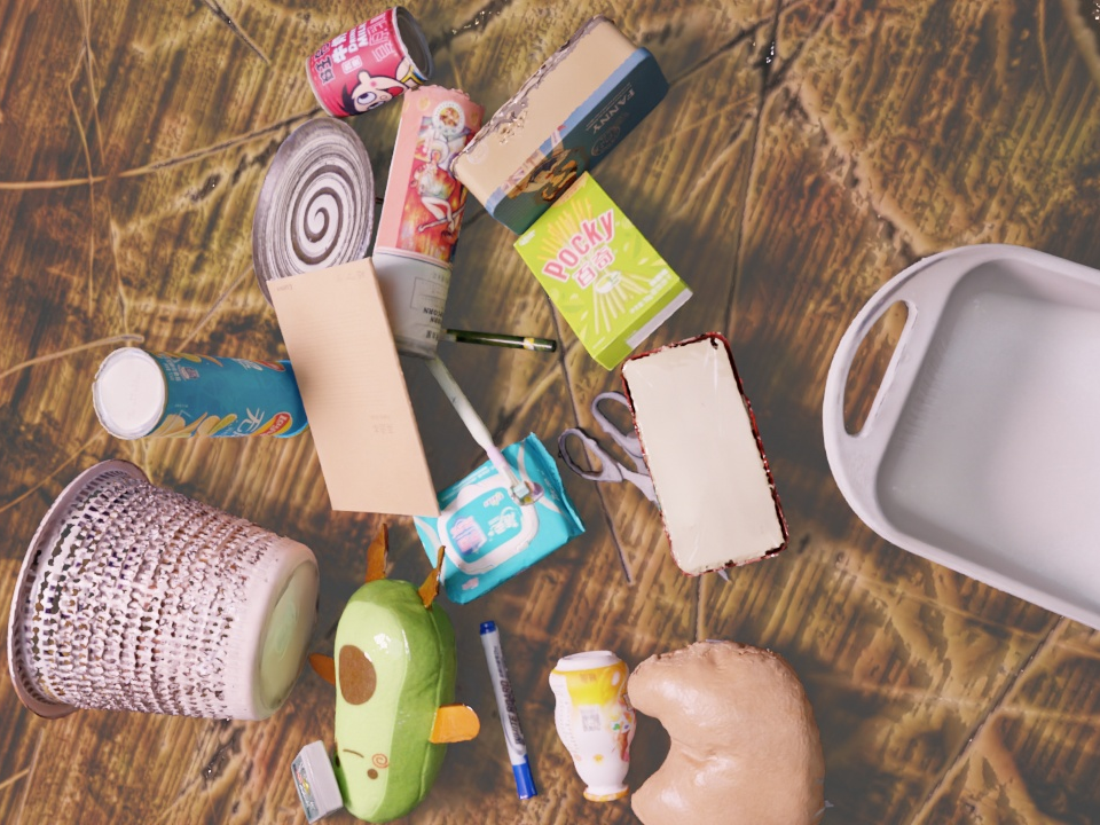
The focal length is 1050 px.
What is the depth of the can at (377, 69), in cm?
90.5
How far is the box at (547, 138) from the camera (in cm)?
82.2
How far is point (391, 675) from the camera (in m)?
0.812
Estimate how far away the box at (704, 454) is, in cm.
77.6
